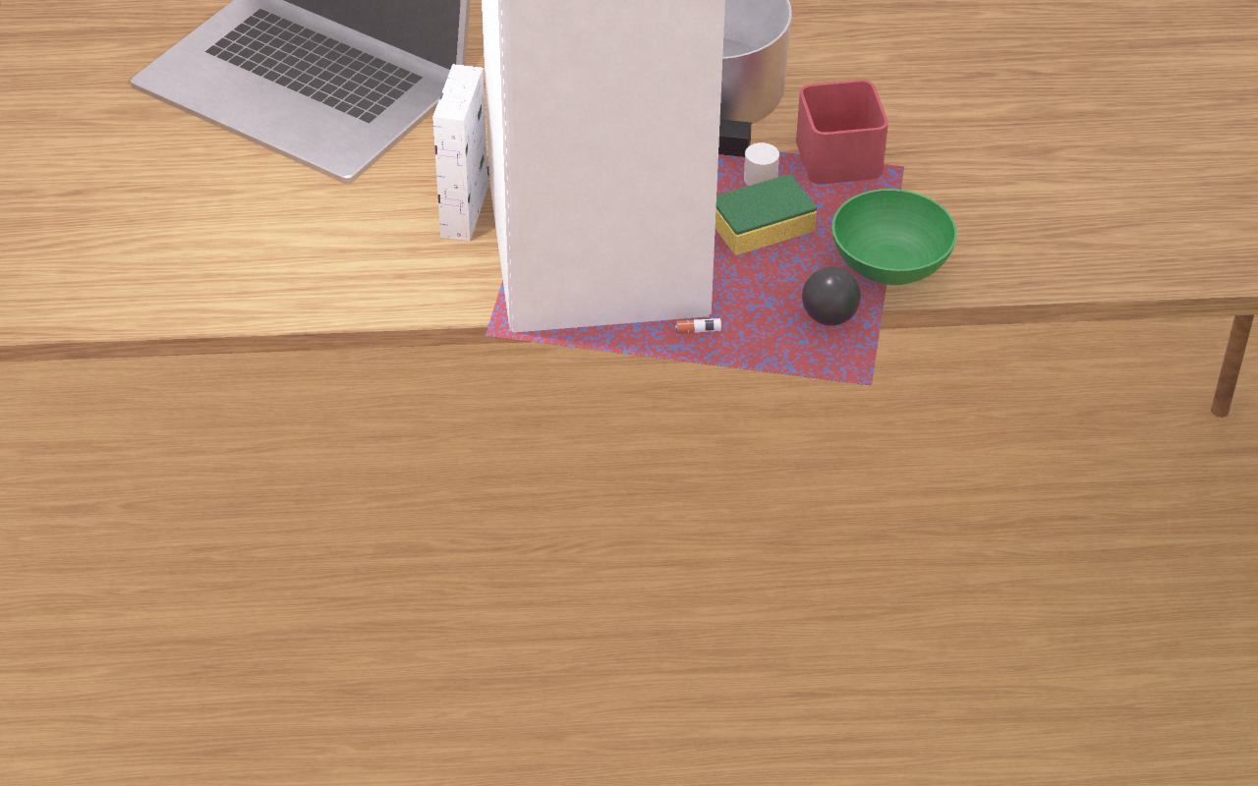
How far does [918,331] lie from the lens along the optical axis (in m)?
3.896

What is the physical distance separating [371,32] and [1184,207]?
1045mm

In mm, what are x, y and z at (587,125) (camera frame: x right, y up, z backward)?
(-44, 282, -2530)

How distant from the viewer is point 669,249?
105.06 inches

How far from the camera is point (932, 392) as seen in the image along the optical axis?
3797 mm

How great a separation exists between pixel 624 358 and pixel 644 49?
1.409m

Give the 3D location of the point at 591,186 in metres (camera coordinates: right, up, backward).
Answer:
(-0.041, 0.223, -2.590)

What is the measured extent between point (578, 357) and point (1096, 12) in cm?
106.8

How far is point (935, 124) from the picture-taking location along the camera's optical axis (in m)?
3.002

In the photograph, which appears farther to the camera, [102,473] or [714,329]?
[102,473]

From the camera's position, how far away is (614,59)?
97.40 inches

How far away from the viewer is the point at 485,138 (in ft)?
9.337

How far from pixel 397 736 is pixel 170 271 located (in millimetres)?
831

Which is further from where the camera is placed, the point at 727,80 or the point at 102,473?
the point at 102,473

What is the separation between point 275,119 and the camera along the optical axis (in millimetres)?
2979

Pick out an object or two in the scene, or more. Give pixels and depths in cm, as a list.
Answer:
- ball [830,296]: 269.3 cm
- bowl [893,235]: 284.1 cm

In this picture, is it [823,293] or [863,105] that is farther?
[863,105]

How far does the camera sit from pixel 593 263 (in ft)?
8.758
